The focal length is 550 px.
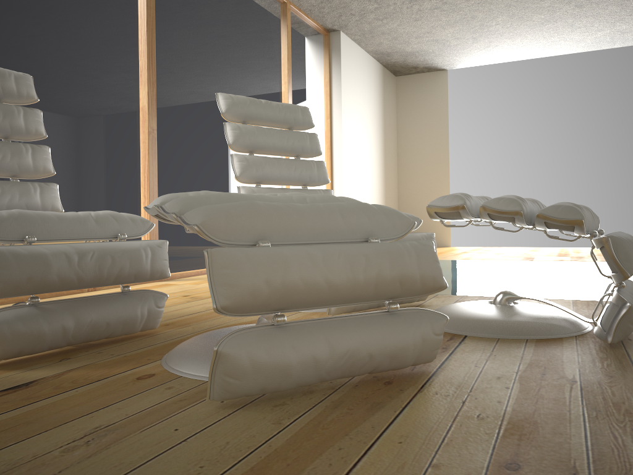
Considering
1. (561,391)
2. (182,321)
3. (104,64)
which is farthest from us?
(104,64)

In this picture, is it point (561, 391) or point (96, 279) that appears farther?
point (96, 279)

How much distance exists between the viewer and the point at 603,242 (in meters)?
1.46

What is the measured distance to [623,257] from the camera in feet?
4.72

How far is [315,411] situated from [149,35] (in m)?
3.02

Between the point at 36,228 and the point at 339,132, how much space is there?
471cm

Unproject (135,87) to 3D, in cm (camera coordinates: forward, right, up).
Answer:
(332, -110, 81)

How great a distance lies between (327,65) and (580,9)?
2606 mm

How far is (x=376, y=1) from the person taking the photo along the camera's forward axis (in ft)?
17.1

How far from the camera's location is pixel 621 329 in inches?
56.8

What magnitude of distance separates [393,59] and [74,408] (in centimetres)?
663

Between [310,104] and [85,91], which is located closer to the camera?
[85,91]

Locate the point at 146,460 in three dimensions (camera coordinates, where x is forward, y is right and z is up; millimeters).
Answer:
(806, -250, -352)

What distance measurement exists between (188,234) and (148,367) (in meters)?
2.47

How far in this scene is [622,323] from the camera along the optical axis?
1438 mm

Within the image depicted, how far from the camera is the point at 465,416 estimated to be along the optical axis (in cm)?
97

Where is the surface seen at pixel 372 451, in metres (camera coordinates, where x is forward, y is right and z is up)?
(0.82, 0.08, -0.35)

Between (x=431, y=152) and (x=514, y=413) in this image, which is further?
(x=431, y=152)

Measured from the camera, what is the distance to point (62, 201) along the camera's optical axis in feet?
9.27

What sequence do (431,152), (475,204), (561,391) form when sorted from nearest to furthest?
(561,391) < (475,204) < (431,152)

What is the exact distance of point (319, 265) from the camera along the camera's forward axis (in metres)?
1.09

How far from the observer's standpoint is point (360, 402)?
1.05 m

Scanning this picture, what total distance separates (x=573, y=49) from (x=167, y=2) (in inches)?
206
